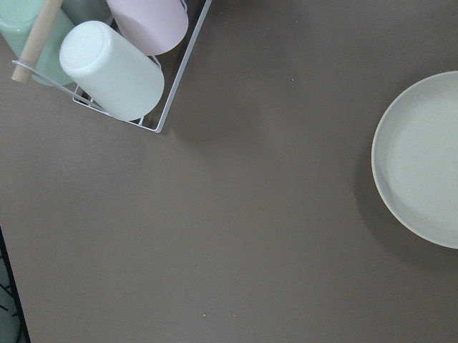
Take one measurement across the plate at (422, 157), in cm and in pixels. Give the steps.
True size ≈ 17.0 cm
Edges: (414, 83), (414, 233)
Size in the image = 233 - 83 = 150 px
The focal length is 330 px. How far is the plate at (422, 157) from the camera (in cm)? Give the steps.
Distance = focal length * true size / size in the image = 330 * 17.0 / 150 = 37.4 cm
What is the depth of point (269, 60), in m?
0.430
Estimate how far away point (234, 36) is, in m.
0.439
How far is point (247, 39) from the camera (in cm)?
43.6
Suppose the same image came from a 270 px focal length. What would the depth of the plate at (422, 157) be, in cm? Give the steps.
Distance = focal length * true size / size in the image = 270 * 17.0 / 150 = 30.6 cm
